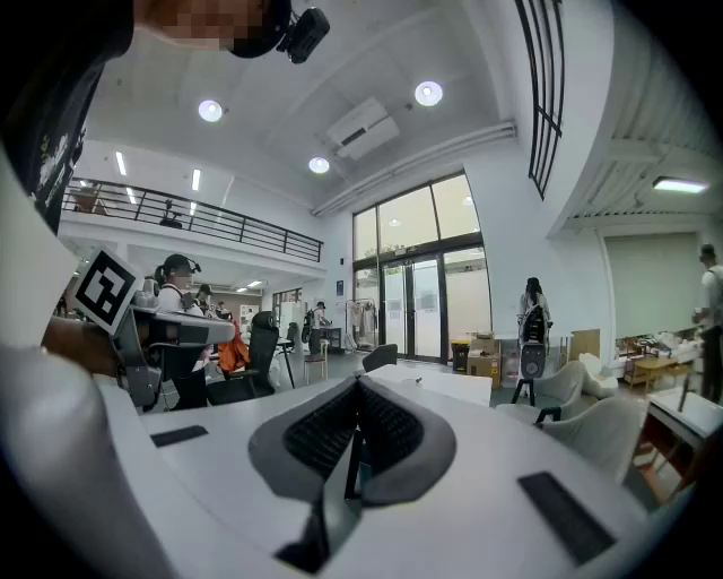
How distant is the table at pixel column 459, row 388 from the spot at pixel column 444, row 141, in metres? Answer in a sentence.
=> The direct distance between the spot at pixel column 444, row 141 and the table at pixel column 459, row 388 works out to 4.47 m.
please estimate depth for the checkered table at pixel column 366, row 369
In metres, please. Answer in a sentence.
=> I can't spot any checkered table.
